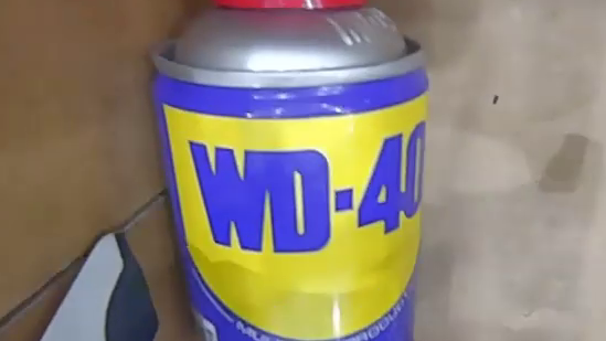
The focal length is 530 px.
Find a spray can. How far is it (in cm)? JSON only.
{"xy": [291, 97], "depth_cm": 9.8}
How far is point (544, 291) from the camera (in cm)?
18.0
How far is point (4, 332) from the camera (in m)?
0.096
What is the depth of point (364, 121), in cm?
10.2
